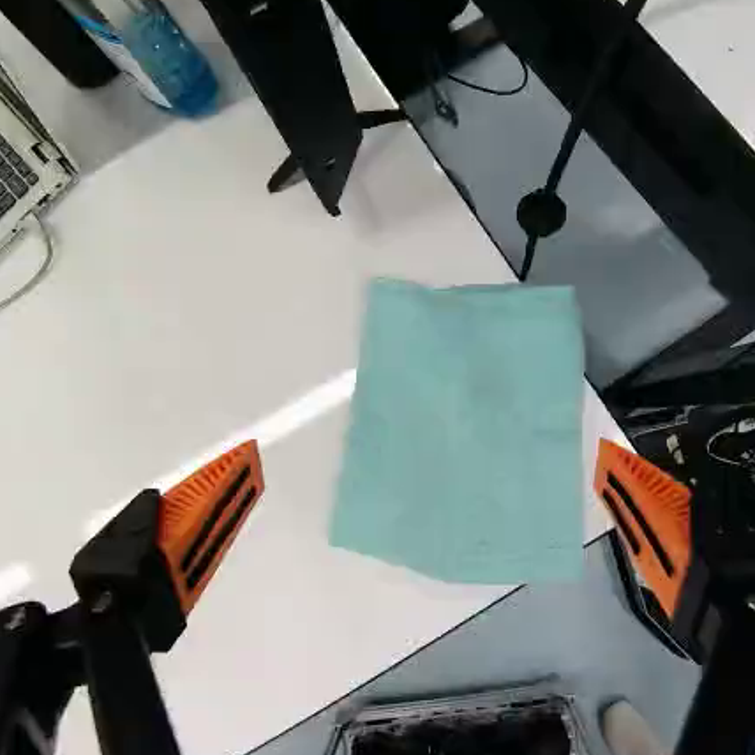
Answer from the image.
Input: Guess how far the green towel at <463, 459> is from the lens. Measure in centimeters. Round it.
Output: 34 cm
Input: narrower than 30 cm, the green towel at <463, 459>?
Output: yep
